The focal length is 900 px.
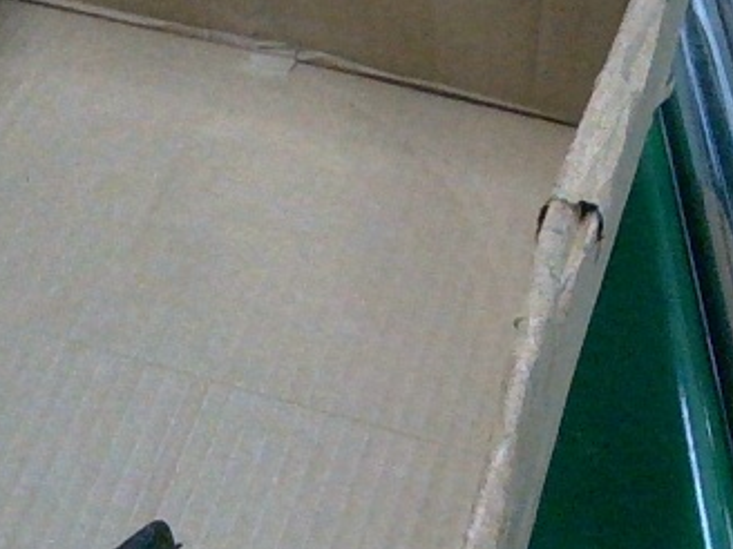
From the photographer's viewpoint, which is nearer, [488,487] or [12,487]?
[488,487]

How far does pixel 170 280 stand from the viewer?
13.42 inches

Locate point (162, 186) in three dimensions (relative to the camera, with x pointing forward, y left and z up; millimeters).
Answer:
(363, 78, 33)

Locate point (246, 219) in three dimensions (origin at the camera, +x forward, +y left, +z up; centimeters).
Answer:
(35.2, 4.5, 2.0)

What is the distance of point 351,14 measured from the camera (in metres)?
0.356

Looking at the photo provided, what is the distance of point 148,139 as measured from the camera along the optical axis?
0.376 metres

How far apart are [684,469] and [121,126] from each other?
0.846 feet

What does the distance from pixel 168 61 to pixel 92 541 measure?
203mm

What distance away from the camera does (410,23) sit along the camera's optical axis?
34.9 centimetres

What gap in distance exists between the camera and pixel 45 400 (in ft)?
1.044

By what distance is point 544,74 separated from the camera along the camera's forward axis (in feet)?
1.137

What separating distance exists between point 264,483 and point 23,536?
7.7 cm

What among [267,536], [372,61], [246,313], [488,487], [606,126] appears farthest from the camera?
[372,61]

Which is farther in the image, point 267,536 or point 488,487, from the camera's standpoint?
point 267,536

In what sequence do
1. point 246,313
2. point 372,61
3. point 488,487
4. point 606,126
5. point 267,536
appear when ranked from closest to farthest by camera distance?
point 488,487 < point 606,126 < point 267,536 < point 246,313 < point 372,61

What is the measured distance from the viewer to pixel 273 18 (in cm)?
37.6

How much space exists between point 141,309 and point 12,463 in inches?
2.68

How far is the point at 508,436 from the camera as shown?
0.107 metres

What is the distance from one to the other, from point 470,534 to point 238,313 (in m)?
0.235

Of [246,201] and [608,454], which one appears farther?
[246,201]

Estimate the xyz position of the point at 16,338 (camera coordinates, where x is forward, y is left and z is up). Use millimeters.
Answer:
(332, 123, -24)

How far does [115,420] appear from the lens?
12.27 inches

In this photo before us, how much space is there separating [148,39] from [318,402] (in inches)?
7.28
